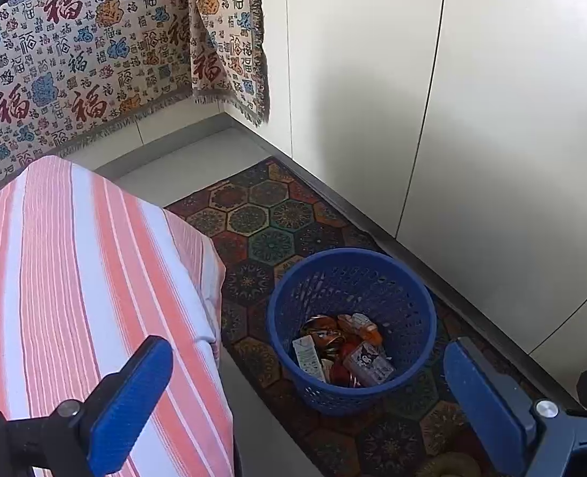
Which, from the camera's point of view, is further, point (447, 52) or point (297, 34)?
point (297, 34)

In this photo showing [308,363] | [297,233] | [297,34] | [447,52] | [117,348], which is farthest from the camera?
[297,233]

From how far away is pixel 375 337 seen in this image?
634 millimetres

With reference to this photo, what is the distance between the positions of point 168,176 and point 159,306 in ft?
3.18

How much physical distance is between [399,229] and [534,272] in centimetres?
33.1

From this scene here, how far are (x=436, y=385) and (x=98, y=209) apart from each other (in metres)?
0.69

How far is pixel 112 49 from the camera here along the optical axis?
2.556ft

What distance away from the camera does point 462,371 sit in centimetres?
8.9

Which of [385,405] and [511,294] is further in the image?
[385,405]

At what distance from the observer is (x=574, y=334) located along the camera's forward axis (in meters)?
0.42

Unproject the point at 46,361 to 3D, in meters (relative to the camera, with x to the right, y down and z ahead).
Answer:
(-0.199, 0.097, 0.197)

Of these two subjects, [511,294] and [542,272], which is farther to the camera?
[511,294]

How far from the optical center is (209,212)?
985mm

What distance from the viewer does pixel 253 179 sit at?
3.542 feet

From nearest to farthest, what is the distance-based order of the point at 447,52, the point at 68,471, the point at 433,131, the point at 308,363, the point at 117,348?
the point at 68,471
the point at 117,348
the point at 447,52
the point at 433,131
the point at 308,363

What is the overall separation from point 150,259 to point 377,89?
0.52m

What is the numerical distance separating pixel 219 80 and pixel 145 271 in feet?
3.12

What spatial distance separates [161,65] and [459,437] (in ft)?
4.30

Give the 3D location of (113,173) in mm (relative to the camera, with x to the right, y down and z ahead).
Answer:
(-671, -239, 1085)

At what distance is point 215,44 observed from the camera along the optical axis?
0.87 metres

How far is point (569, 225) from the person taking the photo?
1.244ft

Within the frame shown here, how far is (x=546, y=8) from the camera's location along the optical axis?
0.824 ft

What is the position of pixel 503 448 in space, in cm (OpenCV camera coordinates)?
(5.3, 5.4, 5.9)
